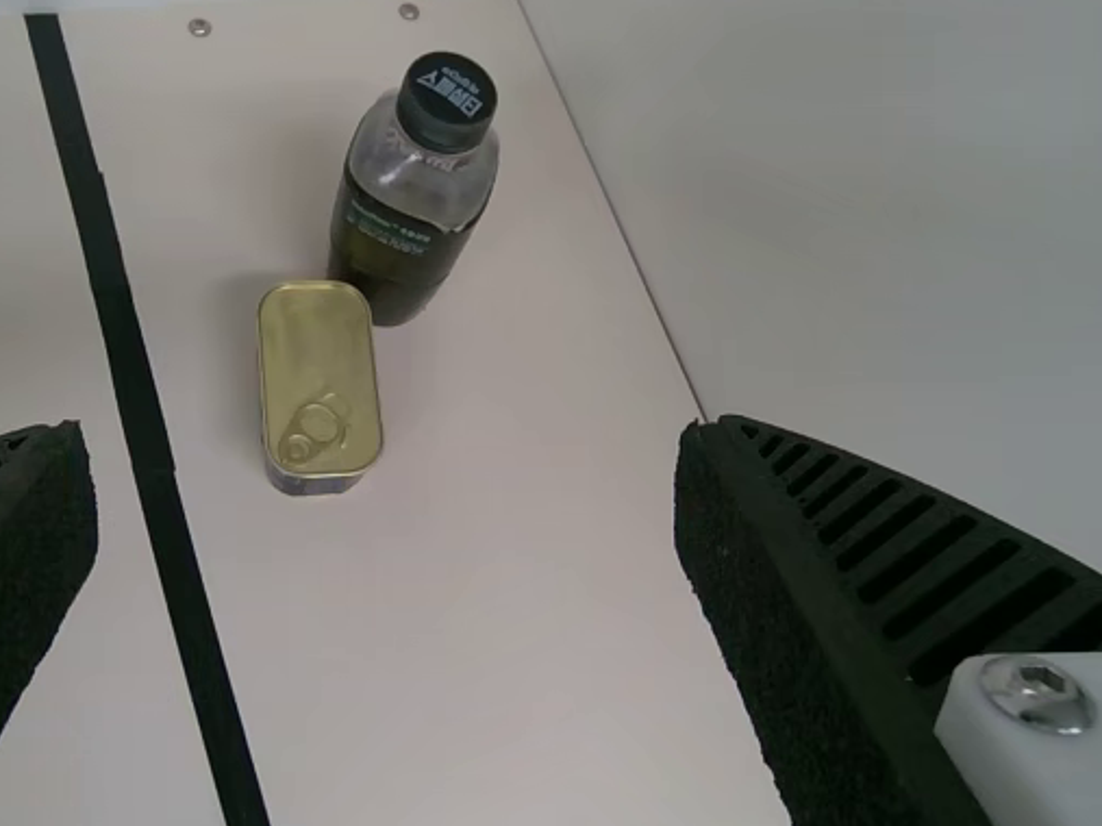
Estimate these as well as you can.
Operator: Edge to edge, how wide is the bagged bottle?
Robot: Approximately 0.063 meters.
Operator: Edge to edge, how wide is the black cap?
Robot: Approximately 0.037 meters.
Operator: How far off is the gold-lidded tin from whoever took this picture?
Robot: Approximately 0.407 meters.
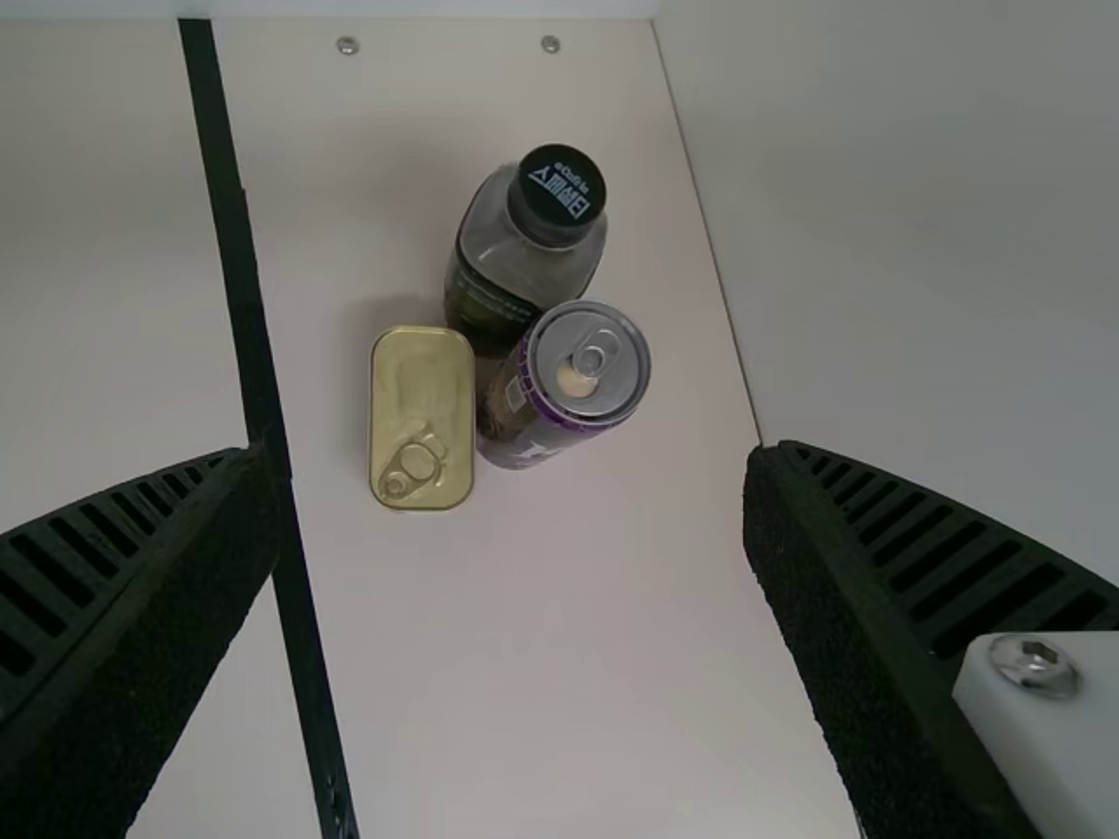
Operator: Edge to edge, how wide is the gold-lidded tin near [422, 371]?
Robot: Approximately 0.053 meters.
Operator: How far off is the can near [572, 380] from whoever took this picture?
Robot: Approximately 0.286 meters.
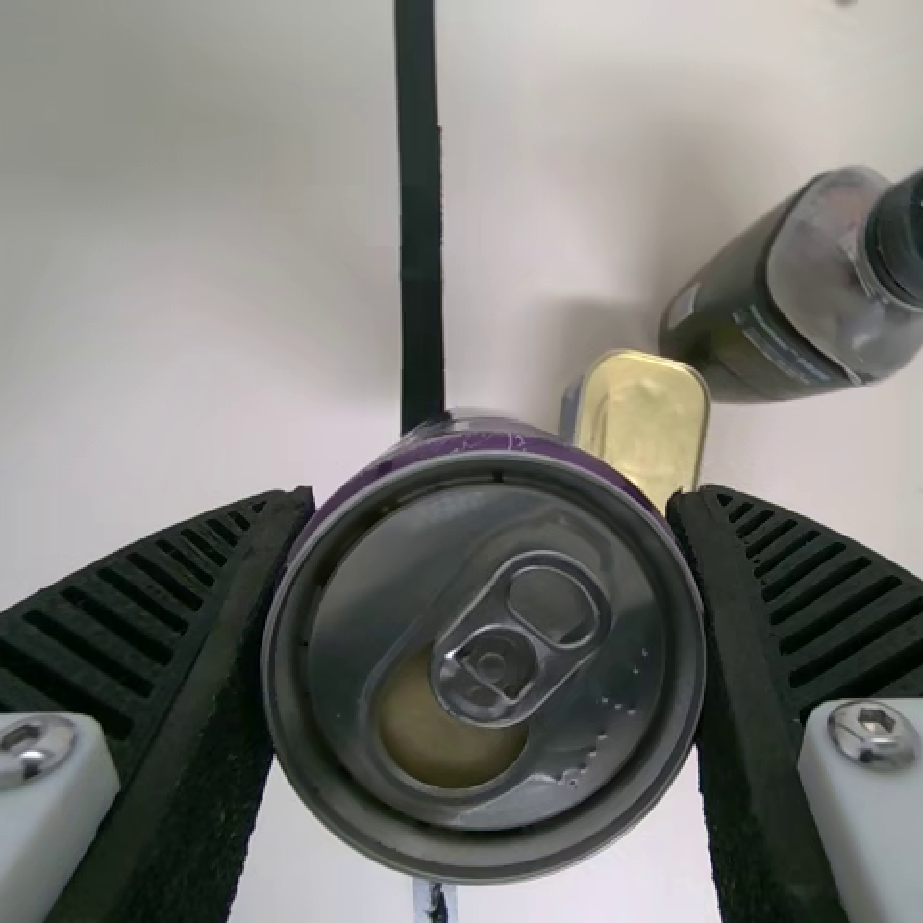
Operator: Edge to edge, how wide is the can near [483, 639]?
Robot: Approximately 0.055 meters.
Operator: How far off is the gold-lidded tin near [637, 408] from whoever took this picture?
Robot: Approximately 0.314 meters.
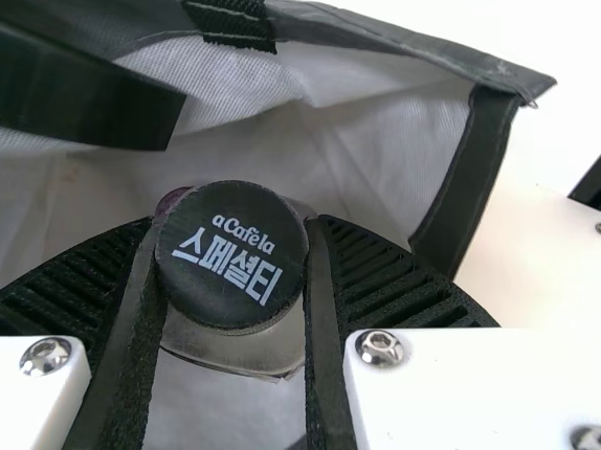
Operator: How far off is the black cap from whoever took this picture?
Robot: Approximately 0.098 meters.
